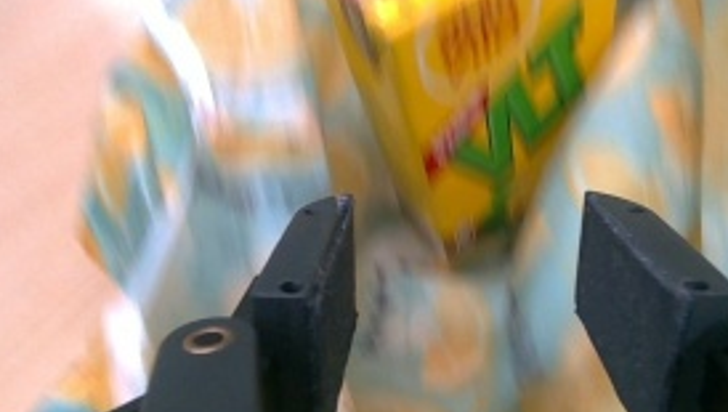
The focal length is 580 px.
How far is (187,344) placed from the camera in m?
0.069

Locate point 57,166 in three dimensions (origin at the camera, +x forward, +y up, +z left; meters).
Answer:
(0.299, 0.020, 0.152)

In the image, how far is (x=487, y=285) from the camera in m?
0.192

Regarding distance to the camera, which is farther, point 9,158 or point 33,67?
point 33,67

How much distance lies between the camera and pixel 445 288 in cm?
19.5

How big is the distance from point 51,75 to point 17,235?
116 mm

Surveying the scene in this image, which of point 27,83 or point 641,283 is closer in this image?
point 641,283

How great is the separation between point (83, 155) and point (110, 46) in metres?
0.087

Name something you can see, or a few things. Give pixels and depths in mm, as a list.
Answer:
- carton (484, 49): 155 mm

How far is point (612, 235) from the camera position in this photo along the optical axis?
8.7cm

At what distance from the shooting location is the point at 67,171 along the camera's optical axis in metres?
0.295

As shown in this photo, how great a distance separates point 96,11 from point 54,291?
0.684 feet

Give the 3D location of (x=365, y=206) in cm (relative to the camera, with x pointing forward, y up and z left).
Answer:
(22.3, 0.0, -0.1)

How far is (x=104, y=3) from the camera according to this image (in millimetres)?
384

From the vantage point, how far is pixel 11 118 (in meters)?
0.333

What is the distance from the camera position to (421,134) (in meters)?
0.165

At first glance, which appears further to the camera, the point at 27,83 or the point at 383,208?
the point at 27,83

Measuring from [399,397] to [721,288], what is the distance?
4.88 inches
